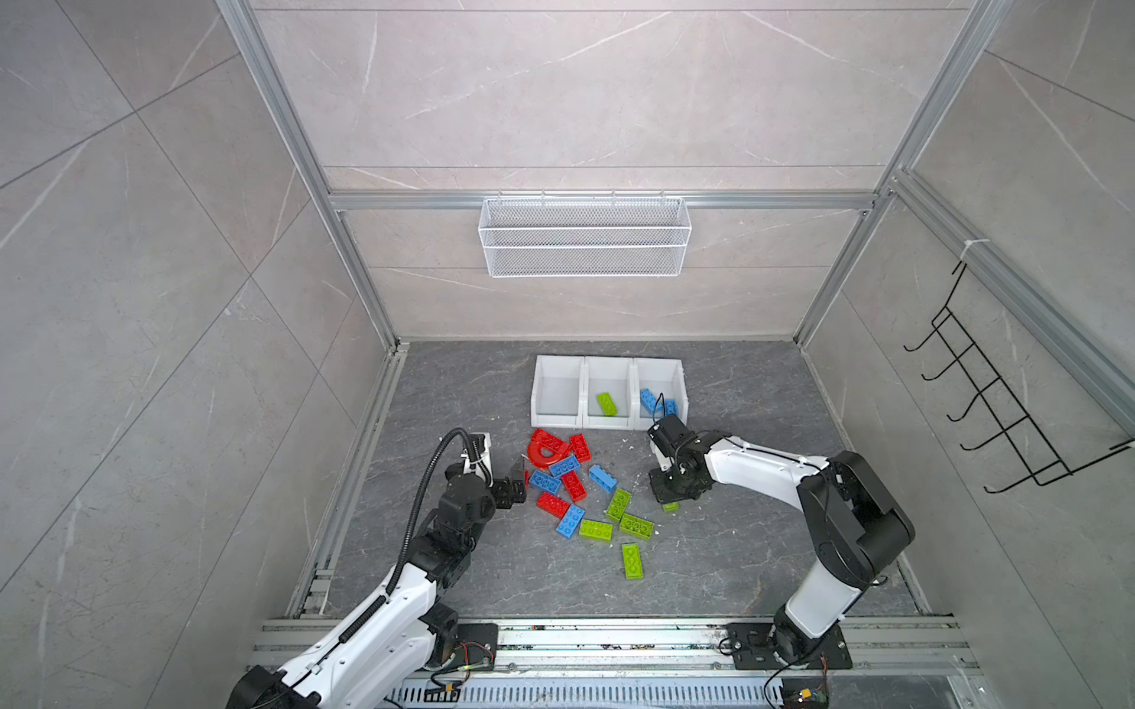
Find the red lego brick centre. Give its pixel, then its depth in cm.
(570, 479), 93.6 cm
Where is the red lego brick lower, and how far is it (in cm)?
(553, 504), 90.1 cm
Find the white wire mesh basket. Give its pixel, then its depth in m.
(648, 243), 0.897 m
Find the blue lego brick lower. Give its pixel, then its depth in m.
(568, 523), 0.881 m
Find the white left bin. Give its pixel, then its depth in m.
(557, 400), 1.088 m
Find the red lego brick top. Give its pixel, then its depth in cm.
(579, 442), 99.9 cm
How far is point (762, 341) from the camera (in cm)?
124.9
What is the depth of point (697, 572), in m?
0.84
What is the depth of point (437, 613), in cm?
66.4
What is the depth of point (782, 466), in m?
0.55
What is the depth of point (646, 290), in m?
1.14
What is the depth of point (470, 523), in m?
0.64
